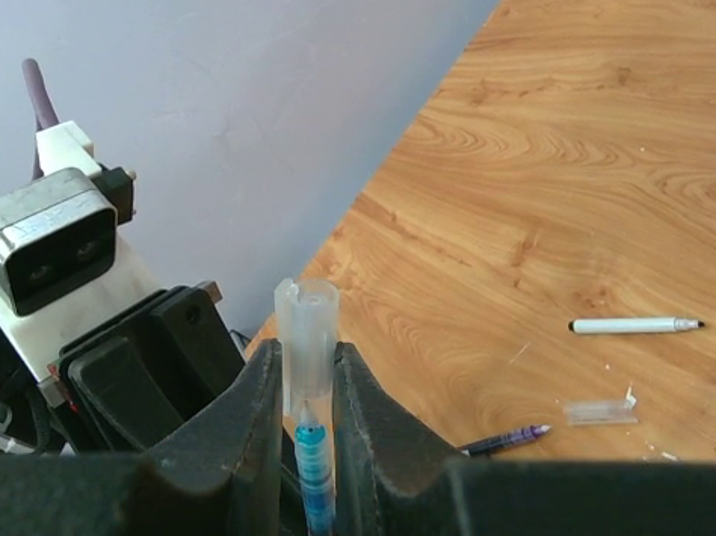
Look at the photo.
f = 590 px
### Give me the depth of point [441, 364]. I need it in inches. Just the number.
20

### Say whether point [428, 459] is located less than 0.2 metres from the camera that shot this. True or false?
True.

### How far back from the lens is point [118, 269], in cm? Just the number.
23

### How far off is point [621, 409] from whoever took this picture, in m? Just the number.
0.36

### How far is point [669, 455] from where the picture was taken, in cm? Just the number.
34

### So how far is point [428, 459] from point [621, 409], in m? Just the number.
0.33

